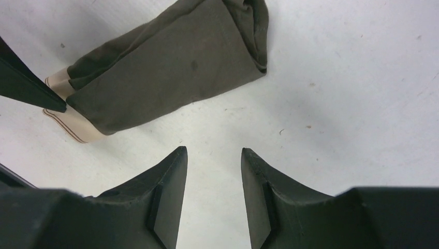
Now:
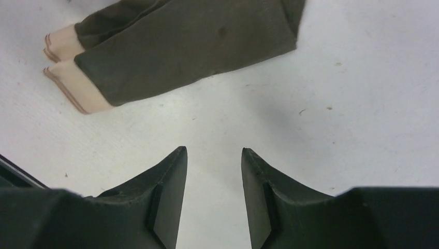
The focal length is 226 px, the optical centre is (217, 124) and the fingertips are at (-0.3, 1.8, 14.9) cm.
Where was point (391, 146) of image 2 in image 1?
[378, 160]
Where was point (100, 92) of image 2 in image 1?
[93, 124]
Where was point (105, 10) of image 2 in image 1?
[91, 53]
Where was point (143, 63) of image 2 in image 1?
[127, 97]
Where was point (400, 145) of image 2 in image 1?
[387, 159]
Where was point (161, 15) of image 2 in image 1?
[137, 56]
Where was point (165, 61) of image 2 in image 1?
[147, 94]
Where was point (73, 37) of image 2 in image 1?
[67, 79]
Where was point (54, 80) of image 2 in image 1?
[53, 117]
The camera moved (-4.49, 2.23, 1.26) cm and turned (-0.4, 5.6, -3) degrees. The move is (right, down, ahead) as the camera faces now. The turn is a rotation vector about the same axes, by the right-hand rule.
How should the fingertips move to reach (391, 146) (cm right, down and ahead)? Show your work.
Same point in image 1: (378, 160)
Lens distortion: small
With the camera's turn undone = (378, 160) rotated by (0.4, -5.6, 3) degrees = (345, 164)
Shift in x = 345 − 391 = -46 px
Pixels from centre = 345 − 217 = 128 px
Depth = (focal length × move right − pixels from centre × move ahead) / shift = (226 × (-4.49) − 128 × 1.26) / (-46) = (-1014.74 − 161.28) / (-46) = -1176.02 / (-46) = 25.6 cm
Right of the camera ≈ 20.1 cm
Down from the camera ≈ 2.5 cm
From the fingertips = (right, down, depth) − fingertips = (20.1, 2.5, 25.6) − (-0.3, 1.8, 14.9) = (20.4, 0.7, 10.7) cm
If I closed now, would that point be between the fingertips? no
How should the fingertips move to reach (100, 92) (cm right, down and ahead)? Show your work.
Same point in image 1: (93, 124)
Lens distortion: small
With the camera's turn undone = (93, 124) rotated by (0.4, -5.6, 3) degrees = (63, 115)
Shift in x = 63 − 100 = -37 px
Pixels from centre = 63 − 217 = -154 px
Depth = (focal length × move right − pixels from centre × move ahead) / shift = (226 × (-4.49) − (-154) × 1.26) / (-37) = (-1014.74 − (-194.04)) / (-37) = -820.7 / (-37) = 22.2 cm
Right of the camera ≈ -11.7 cm
Down from the camera ≈ -3.2 cm
From the fingertips = (right, down, depth) − fingertips = (-11.7, -3.2, 22.2) − (-0.3, 1.8, 14.9) = (-11.4, -5.0, 7.3) cm
If I closed now, would that point be between the fingertips? no
